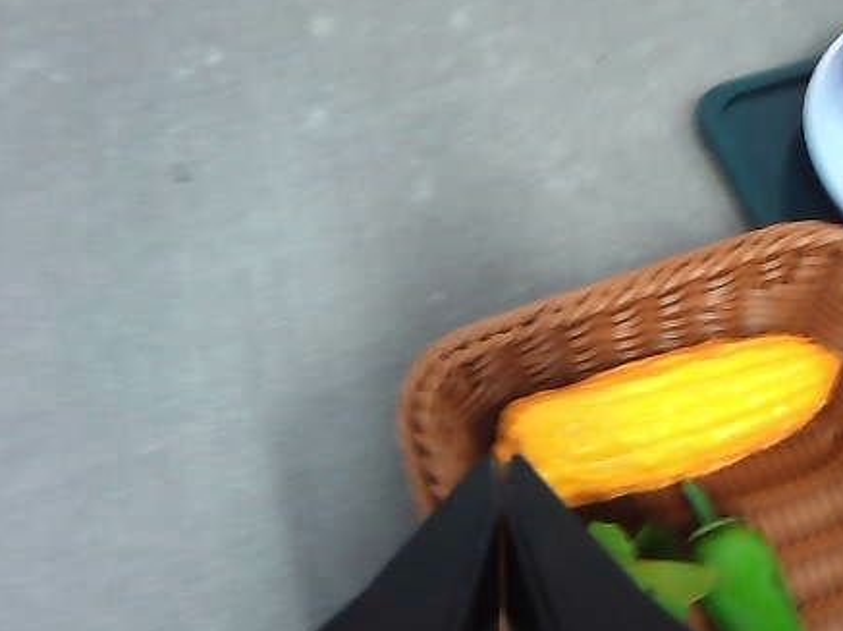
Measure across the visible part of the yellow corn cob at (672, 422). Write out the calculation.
Physical size ≈ 4.6 cm
Endpoints: (652, 357), (689, 477)
Apparent size = √((689 - 652)² + (477 - 357)²) = 126 px
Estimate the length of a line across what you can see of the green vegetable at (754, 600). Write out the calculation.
Physical size ≈ 2.9 cm
Endpoints: (708, 617), (788, 589)
Apparent size = √((788 - 708)² + (617 - 589)²) = 85 px
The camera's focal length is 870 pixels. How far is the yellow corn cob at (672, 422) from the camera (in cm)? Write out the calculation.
Distance = focal length × physical size / apparent size = 870 × 4.6 / 126 = 31.8 cm
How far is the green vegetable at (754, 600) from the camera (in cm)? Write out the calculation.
Distance = focal length × physical size / apparent size = 870 × 2.9 / 85 = 29.7 cm
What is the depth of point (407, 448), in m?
0.311
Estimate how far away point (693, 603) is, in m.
0.303
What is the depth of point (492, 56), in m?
0.510
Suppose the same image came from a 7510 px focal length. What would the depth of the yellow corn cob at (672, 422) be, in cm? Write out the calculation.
Distance = focal length × physical size / apparent size = 7510 × 4.6 / 126 = 274.2 cm
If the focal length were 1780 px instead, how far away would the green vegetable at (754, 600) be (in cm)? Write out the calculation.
Distance = focal length × physical size / apparent size = 1780 × 2.9 / 85 = 60.7 cm
